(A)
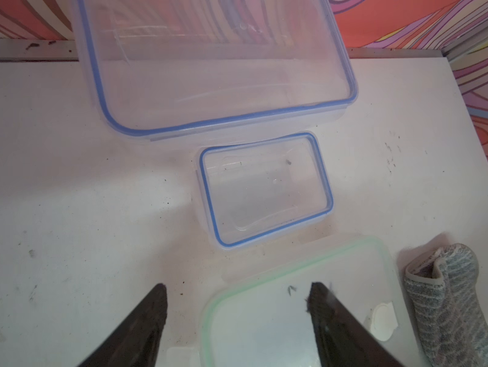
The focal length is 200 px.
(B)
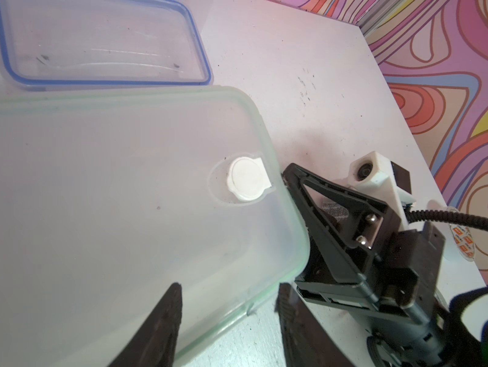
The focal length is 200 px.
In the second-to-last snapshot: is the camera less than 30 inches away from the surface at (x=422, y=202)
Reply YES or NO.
YES
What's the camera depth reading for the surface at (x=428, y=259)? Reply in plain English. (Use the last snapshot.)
Seen from the camera, the surface at (x=428, y=259) lies at a depth of 5.4 inches.
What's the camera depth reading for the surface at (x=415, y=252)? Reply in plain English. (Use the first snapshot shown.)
The surface at (x=415, y=252) sits 12.9 inches from the camera.
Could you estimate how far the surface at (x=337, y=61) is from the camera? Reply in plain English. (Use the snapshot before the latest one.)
The surface at (x=337, y=61) lies at roughly 8.5 inches from the camera.
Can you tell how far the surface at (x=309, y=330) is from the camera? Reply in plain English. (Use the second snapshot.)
The camera sees the surface at (x=309, y=330) at a depth of 2.7 inches.
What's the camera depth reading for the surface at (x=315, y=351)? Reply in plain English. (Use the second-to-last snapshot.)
From the lens, the surface at (x=315, y=351) is about 6.7 inches away.
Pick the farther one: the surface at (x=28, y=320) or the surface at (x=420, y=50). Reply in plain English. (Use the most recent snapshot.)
Given the surface at (x=28, y=320) and the surface at (x=420, y=50), the farther one from the lens is the surface at (x=420, y=50).
